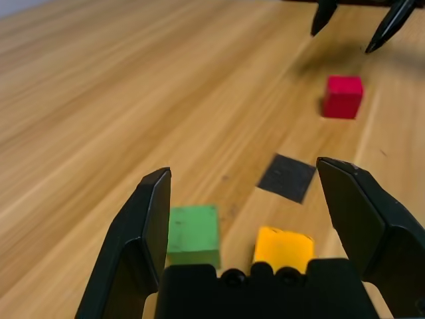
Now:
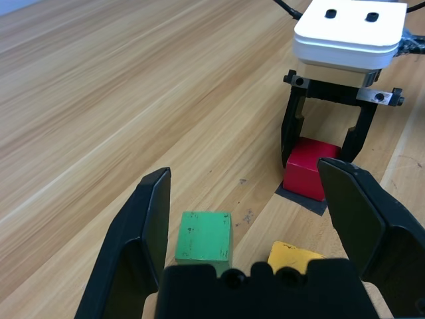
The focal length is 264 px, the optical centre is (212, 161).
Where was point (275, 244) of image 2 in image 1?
[261, 230]
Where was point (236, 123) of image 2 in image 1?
[214, 124]
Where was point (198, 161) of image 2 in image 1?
[180, 161]
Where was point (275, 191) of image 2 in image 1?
[257, 185]
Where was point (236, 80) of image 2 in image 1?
[211, 84]
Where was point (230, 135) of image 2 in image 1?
[209, 135]
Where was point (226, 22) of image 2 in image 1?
[198, 31]
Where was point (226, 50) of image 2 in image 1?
[199, 57]
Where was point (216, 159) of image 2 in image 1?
[198, 159]
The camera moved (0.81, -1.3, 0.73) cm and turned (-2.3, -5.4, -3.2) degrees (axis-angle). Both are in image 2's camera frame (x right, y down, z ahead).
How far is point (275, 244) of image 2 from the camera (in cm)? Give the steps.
Match in image 1: (261, 230)
Lens distortion: small
Without the rotation = (261, 230) rotated by (2.3, 5.4, 3.2) degrees = (283, 223)
Disparity in y = 223 - 244 = -21 px
Pixels from centre = 223 - 161 = 62 px
Depth = (focal length · move down - pixels from centre · move ahead) / disparity = (264 · (-1.3) - 62 · 0.73) / (-21) = (-343.2 - 45.26) / (-21) = -388.46 / (-21) = 18.5 cm
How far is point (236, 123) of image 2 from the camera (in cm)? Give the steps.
Match in image 1: (214, 124)
Lens distortion: small
Without the rotation = (214, 124) rotated by (2.3, 5.4, 3.2) degrees = (241, 114)
Disparity in y = 114 - 123 = -9 px, too small to triangulate
Depth ≈ 33.4 cm
